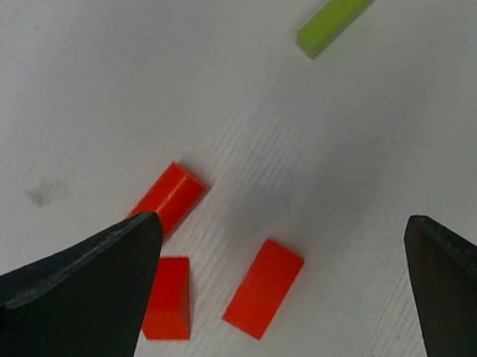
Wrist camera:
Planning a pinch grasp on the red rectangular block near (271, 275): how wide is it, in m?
About 0.024 metres
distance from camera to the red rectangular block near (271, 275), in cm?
About 26.2 centimetres
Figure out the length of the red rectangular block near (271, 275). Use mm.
About 51 millimetres
